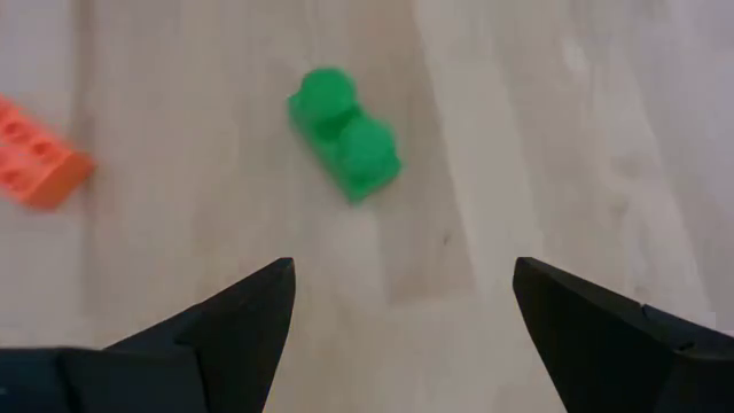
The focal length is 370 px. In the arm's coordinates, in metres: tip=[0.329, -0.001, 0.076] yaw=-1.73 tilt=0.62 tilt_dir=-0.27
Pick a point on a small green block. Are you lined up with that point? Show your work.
Small green block: at (350, 139)
Going straight down, the gripper lands at: (377, 285)
Error right in the image ≈ -0.016 m
Error up in the image ≈ 0.062 m
Image right, in the arm's axes = (cos(yaw), sin(yaw)) = (cos(-1.73), sin(-1.73)) = (-0.159, -0.987)
Image up, in the arm's axes = (-sin(yaw), cos(yaw)) = (0.987, -0.159)
Move = error right × image right + error up × image up = -0.016 × (-0.159, -0.987) + 0.062 × (0.987, -0.159) = (0.064, 0.006) m
Goal = tip + move = (0.329, -0.001) + (0.064, 0.006) = (0.393, 0.005) m
Distance to move = √(0.064² + 0.006²) = 0.064 m
Lined up (within 0.02 m)? 0.064 ≥ 0.02, so no
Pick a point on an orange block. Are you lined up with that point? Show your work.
Orange block: at (44, 168)
Going straight down, the gripper lands at: (377, 285)
Error right in the image ≈ -0.154 m
Error up in the image ≈ 0.049 m
Image right, in the arm's axes = (cos(yaw), sin(yaw)) = (cos(-1.73), sin(-1.73)) = (-0.159, -0.987)
Image up, in the arm's axes = (-sin(yaw), cos(yaw)) = (0.987, -0.159)
Move = error right × image right + error up × image up = -0.154 × (-0.159, -0.987) + 0.049 × (0.987, -0.159) = (0.073, 0.144) m
Goal = tip + move = (0.329, -0.001) + (0.073, 0.144) = (0.402, 0.143) m
Distance to move = √(0.073² + 0.144²) = 0.161 m
Lined up (within 0.02 m)? 0.161 ≥ 0.02, so no
